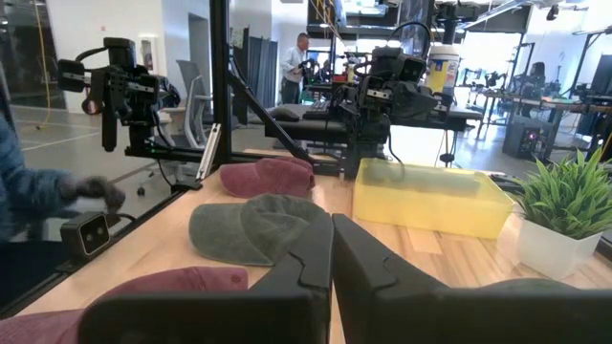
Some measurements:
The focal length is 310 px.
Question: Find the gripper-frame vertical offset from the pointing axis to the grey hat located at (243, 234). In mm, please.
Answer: 168 millimeters down

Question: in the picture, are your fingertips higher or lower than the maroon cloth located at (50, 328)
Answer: Higher

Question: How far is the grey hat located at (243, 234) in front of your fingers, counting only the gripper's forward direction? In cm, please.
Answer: About 26.7 centimeters

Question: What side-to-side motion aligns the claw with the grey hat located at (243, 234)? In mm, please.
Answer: 92 millimeters left

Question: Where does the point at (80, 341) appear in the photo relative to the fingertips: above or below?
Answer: Below

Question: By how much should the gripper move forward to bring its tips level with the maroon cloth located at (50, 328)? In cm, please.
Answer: About 9.5 centimeters

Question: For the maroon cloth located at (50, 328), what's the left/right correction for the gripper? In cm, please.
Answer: 21.8 centimeters left

